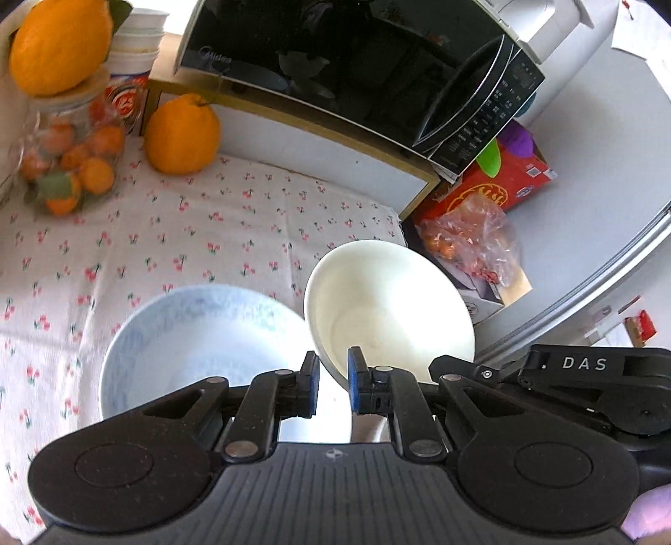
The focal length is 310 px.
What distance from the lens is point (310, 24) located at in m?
0.236

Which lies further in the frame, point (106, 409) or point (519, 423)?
point (106, 409)

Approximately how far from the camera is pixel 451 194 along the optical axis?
62.2 cm

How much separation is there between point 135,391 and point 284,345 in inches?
4.58

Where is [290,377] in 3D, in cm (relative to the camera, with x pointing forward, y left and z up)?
(10.2, 1.4, -3.2)

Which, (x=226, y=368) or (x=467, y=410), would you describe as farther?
(x=226, y=368)

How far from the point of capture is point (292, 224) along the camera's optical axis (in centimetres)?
35.9

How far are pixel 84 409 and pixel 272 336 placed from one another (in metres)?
0.156

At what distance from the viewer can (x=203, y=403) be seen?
0.251 ft

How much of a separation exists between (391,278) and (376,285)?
1.1cm

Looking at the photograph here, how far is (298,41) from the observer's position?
250mm

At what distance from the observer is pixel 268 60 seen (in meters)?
0.262

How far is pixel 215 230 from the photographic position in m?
0.296

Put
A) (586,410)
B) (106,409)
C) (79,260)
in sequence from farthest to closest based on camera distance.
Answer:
(79,260) → (106,409) → (586,410)

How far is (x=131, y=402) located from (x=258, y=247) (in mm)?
201

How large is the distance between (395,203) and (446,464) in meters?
0.515

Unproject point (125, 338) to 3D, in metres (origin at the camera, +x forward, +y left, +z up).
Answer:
(0.161, 0.129, -0.034)

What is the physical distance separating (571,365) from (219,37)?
372 millimetres

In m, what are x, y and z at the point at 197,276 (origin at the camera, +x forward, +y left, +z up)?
(0.258, 0.120, 0.007)

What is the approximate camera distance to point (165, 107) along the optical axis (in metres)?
0.251

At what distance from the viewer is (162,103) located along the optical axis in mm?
302

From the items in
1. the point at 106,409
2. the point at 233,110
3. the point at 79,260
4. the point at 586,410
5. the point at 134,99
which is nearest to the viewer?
the point at 586,410

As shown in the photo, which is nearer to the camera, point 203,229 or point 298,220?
point 203,229
